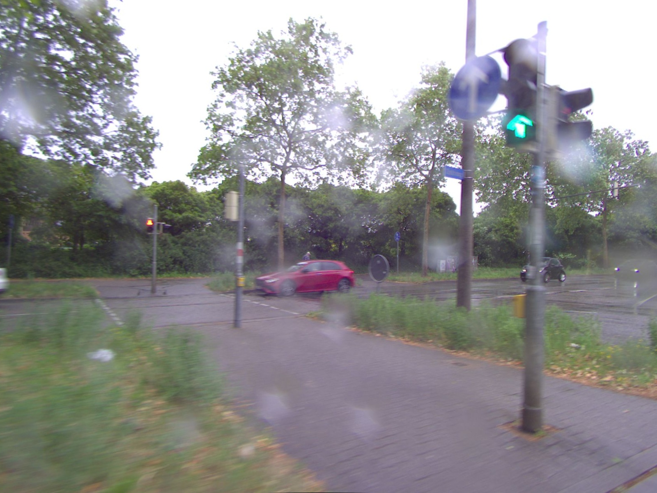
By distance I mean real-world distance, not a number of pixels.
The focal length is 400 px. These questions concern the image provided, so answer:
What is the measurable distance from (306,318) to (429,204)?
77.5 ft

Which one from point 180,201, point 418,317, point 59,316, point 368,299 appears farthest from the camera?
point 180,201

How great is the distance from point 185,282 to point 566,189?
31835 mm

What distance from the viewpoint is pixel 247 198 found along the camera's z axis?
2663 cm

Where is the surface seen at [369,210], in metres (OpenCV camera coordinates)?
(3.05, -2.60, 30.29)

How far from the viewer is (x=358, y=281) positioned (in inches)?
708

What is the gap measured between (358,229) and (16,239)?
2292 centimetres

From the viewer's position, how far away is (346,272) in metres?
17.5

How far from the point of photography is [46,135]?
18721mm

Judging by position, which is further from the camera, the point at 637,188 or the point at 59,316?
the point at 637,188

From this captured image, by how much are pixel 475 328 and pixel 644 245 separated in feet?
193

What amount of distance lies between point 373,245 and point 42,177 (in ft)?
71.6

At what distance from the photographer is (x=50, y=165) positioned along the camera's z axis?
64.1 ft

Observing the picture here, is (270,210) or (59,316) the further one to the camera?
(270,210)

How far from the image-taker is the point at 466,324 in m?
6.98

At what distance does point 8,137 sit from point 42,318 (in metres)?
16.0

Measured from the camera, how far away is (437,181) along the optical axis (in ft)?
95.0

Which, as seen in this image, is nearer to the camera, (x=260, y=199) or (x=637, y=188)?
(x=260, y=199)

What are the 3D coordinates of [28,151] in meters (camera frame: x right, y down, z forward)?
(-16.04, -4.90, 21.39)

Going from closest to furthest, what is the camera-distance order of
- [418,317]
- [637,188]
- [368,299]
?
[418,317]
[368,299]
[637,188]

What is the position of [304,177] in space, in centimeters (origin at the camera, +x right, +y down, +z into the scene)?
(-139, -375, 2275)

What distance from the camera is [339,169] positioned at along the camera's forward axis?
72.2 feet

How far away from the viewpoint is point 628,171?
40312 mm
